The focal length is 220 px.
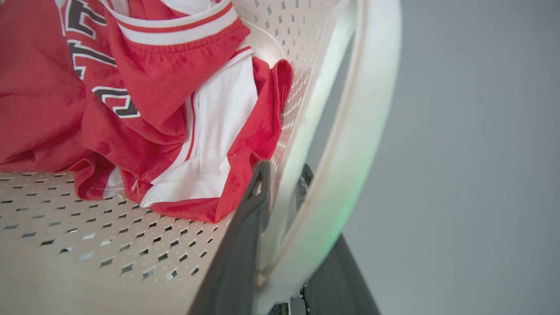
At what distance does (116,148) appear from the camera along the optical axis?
0.552ft

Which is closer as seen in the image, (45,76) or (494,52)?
(45,76)

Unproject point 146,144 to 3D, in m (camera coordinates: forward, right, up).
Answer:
(0.181, -0.111, 0.010)

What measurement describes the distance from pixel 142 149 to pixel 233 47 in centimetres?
11.6

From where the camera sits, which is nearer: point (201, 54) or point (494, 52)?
point (201, 54)

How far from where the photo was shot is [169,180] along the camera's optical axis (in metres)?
0.18

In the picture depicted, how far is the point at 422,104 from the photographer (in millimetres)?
339

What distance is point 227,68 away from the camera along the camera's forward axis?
0.18m

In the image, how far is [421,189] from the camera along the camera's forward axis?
1.074 ft

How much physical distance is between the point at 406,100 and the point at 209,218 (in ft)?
1.11

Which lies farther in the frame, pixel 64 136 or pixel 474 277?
pixel 474 277

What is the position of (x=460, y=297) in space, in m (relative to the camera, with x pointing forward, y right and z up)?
(0.333, 0.302, -0.232)

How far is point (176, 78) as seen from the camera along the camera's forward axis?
6.53 inches

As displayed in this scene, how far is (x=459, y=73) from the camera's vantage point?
35.5 cm

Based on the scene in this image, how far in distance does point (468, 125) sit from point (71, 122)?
0.50m

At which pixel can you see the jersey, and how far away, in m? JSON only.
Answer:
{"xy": [44, 109], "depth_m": 0.164}

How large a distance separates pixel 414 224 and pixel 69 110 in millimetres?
439

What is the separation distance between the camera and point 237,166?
7.17 inches
